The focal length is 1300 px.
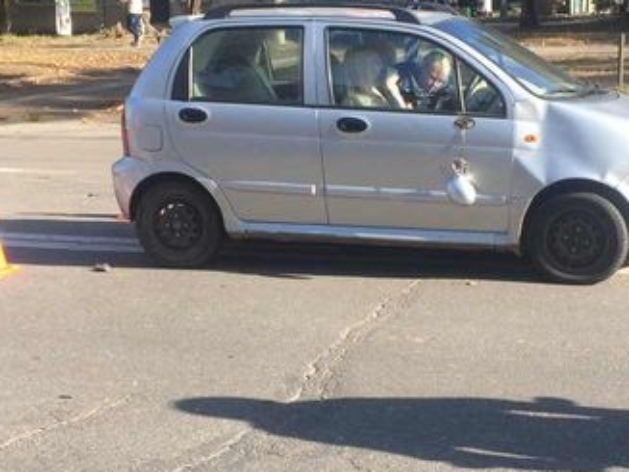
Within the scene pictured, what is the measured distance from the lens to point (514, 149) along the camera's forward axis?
27.0 ft

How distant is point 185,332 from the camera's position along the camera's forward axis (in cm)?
741

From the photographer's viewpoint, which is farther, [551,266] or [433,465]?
[551,266]

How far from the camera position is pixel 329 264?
9140 millimetres

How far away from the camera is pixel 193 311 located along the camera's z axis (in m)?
7.90

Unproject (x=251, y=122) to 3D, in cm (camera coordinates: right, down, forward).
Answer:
(-42, -76, 885)

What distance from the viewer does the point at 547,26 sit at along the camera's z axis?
5217 cm

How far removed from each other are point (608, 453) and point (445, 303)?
2.76m

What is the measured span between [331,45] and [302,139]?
0.66m

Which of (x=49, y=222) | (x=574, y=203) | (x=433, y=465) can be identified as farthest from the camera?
(x=49, y=222)

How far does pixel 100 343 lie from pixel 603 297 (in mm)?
3045

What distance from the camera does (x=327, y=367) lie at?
6.62m

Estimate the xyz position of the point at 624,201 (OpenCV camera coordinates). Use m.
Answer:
(1.95, -0.22, 8.11)

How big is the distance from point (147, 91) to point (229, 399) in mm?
3620

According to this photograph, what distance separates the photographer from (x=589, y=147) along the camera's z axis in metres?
8.11

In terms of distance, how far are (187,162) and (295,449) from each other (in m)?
3.93

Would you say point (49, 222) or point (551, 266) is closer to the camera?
point (551, 266)

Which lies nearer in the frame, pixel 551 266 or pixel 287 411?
pixel 287 411

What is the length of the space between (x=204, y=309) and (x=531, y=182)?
7.24 feet

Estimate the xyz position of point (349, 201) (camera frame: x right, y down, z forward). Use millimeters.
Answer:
(232, -226, 8641)

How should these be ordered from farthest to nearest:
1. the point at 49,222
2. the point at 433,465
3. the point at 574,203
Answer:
the point at 49,222, the point at 574,203, the point at 433,465

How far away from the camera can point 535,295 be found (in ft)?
26.3

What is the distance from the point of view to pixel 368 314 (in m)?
7.68
